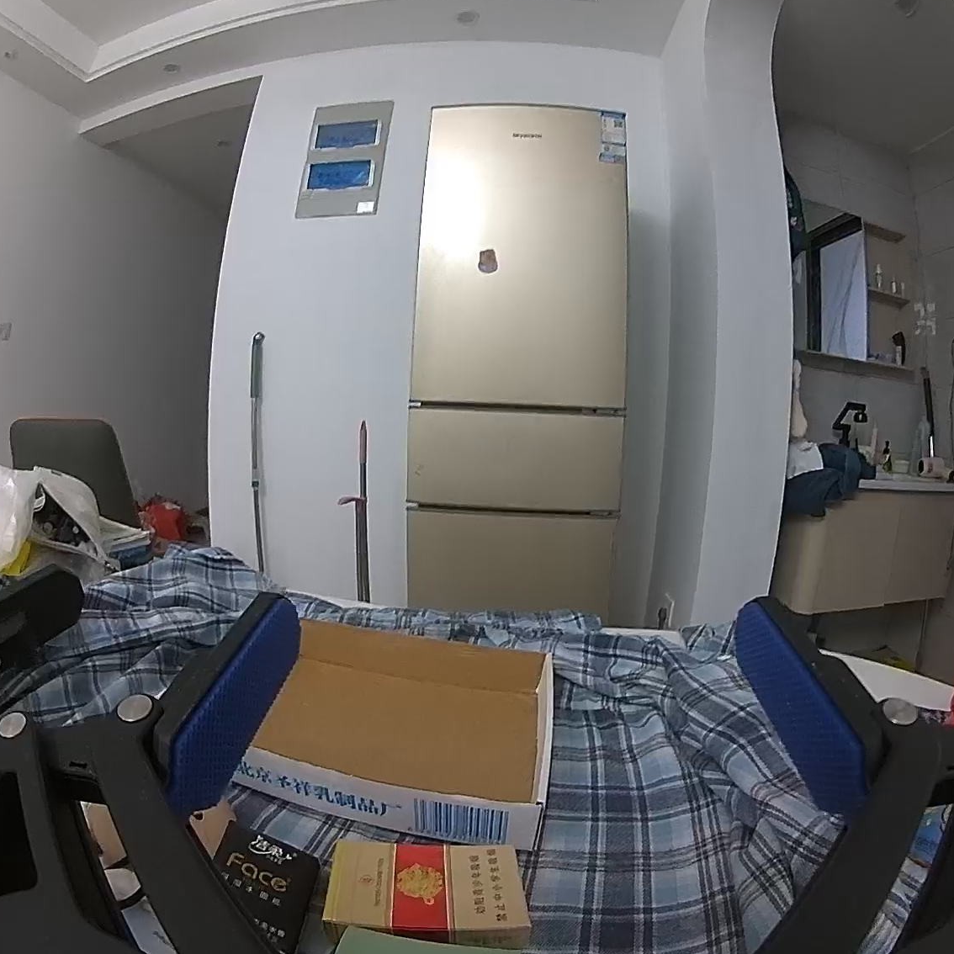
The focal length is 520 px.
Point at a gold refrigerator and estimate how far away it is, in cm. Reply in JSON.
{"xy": [516, 416], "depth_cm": 122.0}
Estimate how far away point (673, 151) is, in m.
1.588
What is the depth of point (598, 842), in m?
0.222
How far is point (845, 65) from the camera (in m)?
1.193
